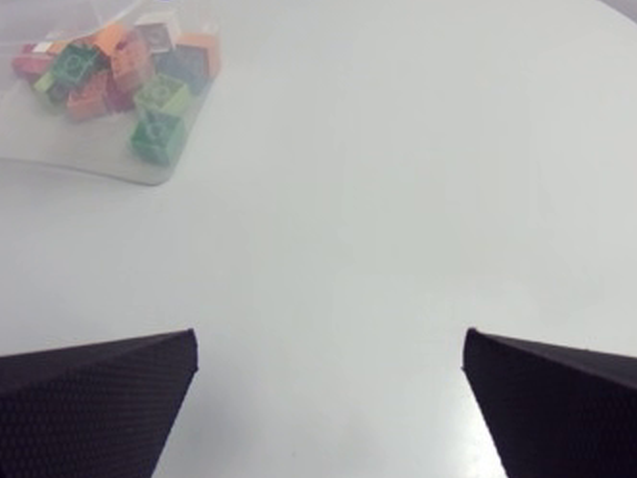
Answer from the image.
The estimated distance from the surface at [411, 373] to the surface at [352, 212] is 11 cm.
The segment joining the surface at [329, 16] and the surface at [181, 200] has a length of 24 cm.
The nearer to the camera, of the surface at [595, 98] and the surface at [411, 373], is the surface at [411, 373].
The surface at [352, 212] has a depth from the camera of 30 cm.
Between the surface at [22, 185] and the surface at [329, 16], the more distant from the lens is the surface at [329, 16].
